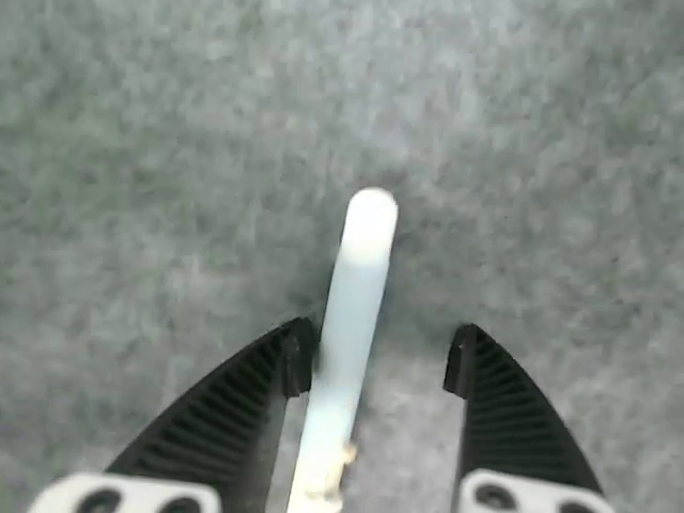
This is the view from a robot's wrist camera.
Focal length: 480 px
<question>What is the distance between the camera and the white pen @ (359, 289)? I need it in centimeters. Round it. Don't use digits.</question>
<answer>Eleven centimetres.</answer>
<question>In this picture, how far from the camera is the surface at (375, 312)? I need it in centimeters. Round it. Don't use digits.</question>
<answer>Twelve centimetres.</answer>
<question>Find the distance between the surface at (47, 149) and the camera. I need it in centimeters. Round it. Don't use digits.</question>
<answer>Twelve centimetres.</answer>
